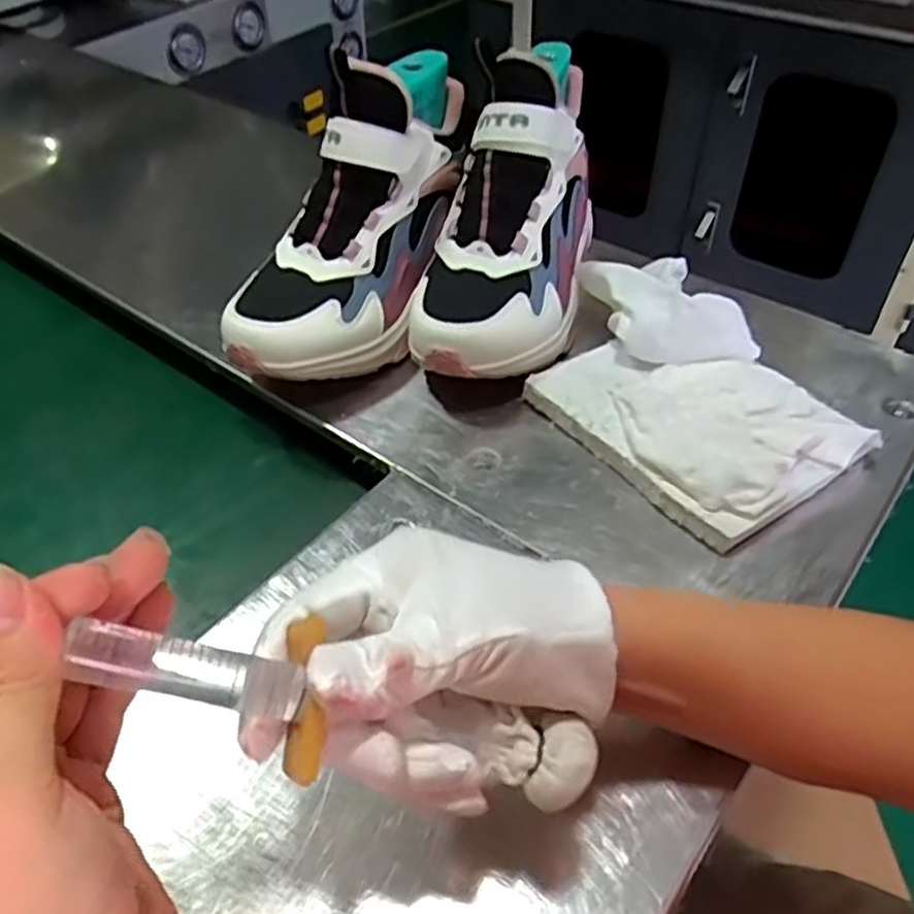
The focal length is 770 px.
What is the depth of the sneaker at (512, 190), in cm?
50.6
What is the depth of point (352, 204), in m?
0.443
